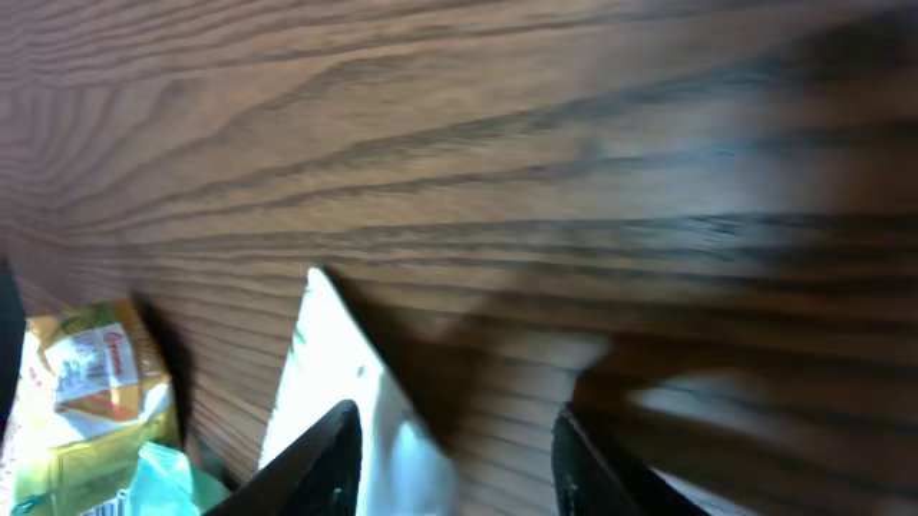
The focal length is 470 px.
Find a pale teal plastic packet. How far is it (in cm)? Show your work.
Position in the image: (174, 489)
Endpoints: (132, 479), (214, 479)
Size in the image = 214 - 132 = 82 px
Actual size ≈ 3.4 cm
Distance from the camera = focal length × actual size / size in the image = 470 × 3.4 / 82 = 19.5 cm
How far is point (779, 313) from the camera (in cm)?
7.3
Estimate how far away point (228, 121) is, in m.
0.143
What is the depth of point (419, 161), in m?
0.106
